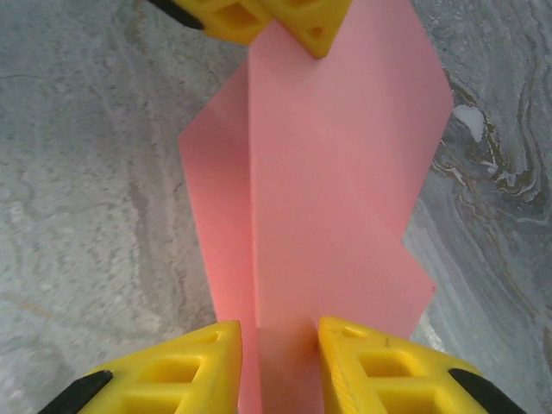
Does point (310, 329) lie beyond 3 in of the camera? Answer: yes
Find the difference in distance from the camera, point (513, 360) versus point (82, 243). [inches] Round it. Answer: approx. 1 in
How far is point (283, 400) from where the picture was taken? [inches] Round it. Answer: approx. 4 in
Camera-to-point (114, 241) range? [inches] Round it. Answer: approx. 4 in
